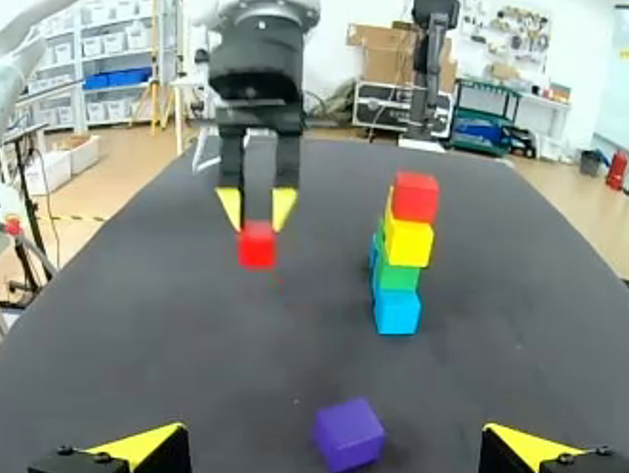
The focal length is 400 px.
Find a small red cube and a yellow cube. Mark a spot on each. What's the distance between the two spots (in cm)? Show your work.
Small red cube: at (258, 241), depth ≈ 33.2 cm
Yellow cube: at (406, 237), depth ≈ 29.8 cm
Gap in the image plane ≈ 11.9 cm
Depth gap = 33.2 - 29.8 = 3.4 cm
Total distance = √(gap in the image plane² + depth gap²) = √(11.9² + 3.4²) = 12.4 cm
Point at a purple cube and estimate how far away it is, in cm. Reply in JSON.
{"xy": [347, 431], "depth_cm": 21.1}
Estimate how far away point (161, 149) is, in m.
3.250
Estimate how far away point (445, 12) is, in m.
2.087
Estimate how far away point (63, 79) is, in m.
3.648
